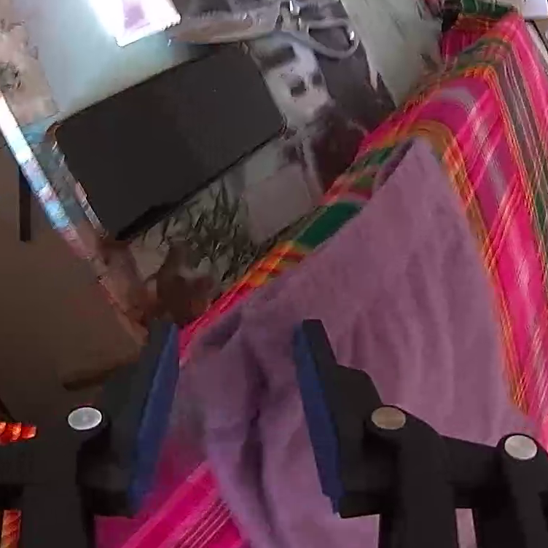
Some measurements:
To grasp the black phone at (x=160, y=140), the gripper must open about 74 mm.
